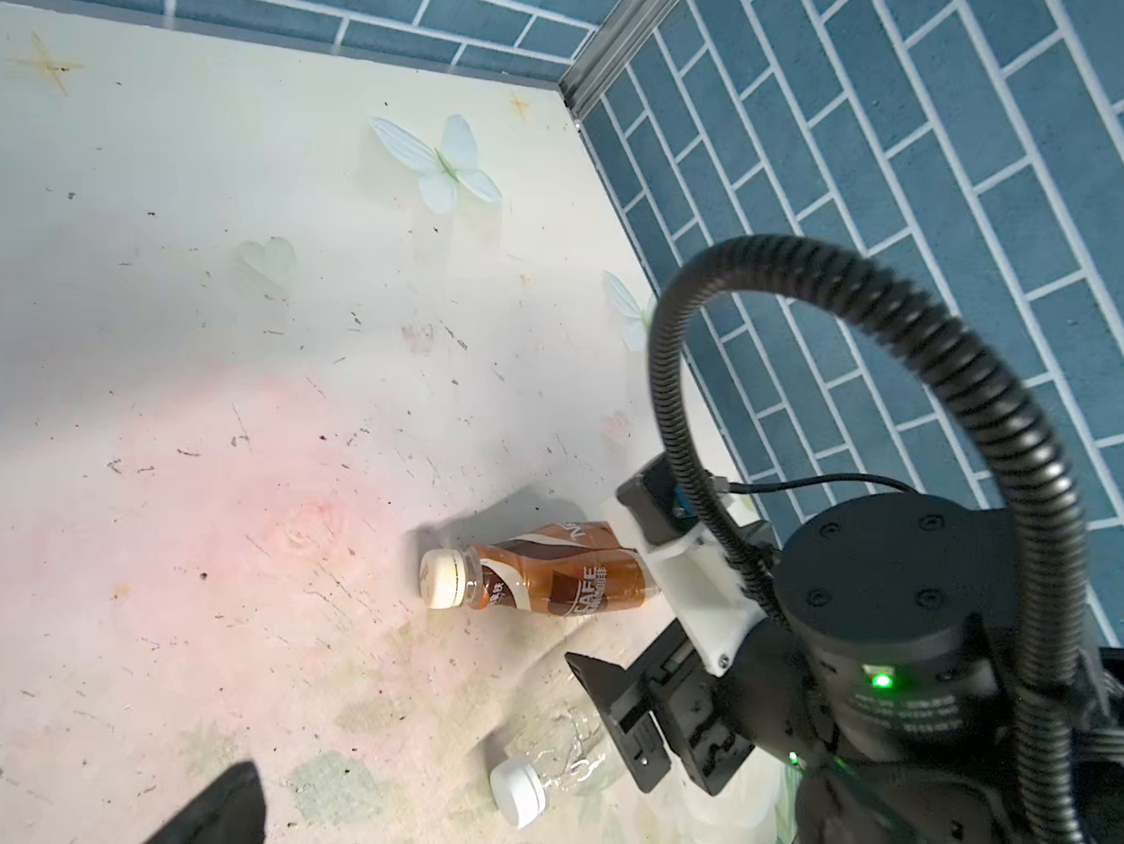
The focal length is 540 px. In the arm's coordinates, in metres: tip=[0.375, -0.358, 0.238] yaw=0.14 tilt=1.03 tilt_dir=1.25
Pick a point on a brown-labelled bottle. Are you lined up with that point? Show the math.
Brown-labelled bottle: pixel (561, 569)
Spot straight below the gripper: (238, 749)
Gap right in the image ~ 0.155 m
Gap up in the image ~ 0.090 m
Image right, in the arm's axes = (cos(yaw), sin(yaw)) = (cos(0.14), sin(0.14)) = (0.990, 0.140)
Image up, in the arm's axes = (-sin(yaw), cos(yaw)) = (-0.140, 0.990)
Move = gap right * image right + gap up * image up = 0.155 * (0.990, 0.140) + 0.090 * (-0.140, 0.990) = (0.141, 0.111) m
Goal = tip + move = (0.375, -0.358) + (0.141, 0.111) = (0.516, -0.247) m
Distance to move = sqrt(0.141**2 + 0.111**2) = 0.179 m
Lined up (within 0.02 m)? 0.179 >= 0.02, so no
